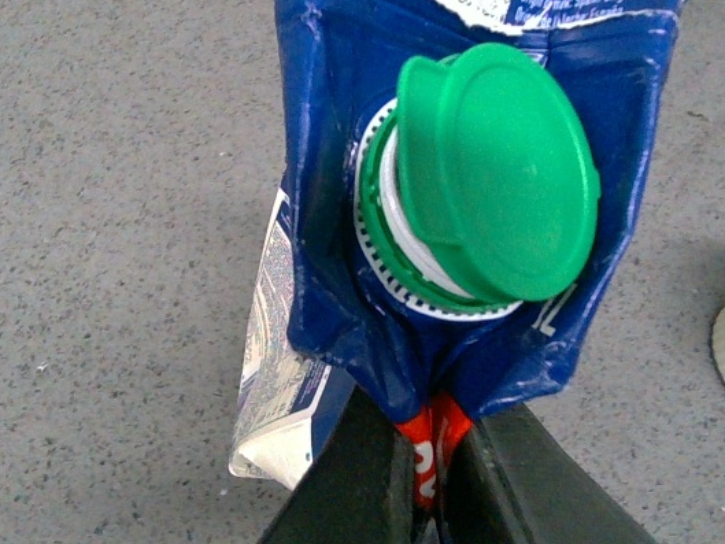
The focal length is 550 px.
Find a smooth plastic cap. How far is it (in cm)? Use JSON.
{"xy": [496, 170], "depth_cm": 6.4}
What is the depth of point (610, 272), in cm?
6.9
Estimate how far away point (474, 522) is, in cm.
6.7
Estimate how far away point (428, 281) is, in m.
0.069
